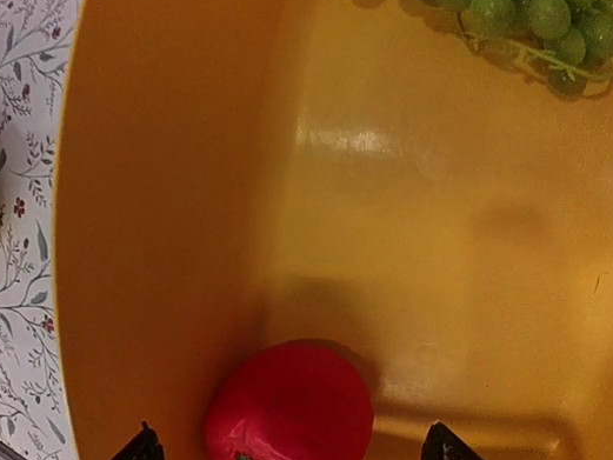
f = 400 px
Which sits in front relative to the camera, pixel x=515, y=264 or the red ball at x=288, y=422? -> red ball at x=288, y=422
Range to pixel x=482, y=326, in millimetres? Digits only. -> 173
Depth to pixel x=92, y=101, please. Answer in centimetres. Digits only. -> 9.4
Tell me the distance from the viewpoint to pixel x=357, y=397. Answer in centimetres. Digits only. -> 16.1
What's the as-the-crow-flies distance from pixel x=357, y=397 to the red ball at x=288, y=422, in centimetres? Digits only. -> 3.6
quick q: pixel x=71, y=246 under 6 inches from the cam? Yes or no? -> Yes
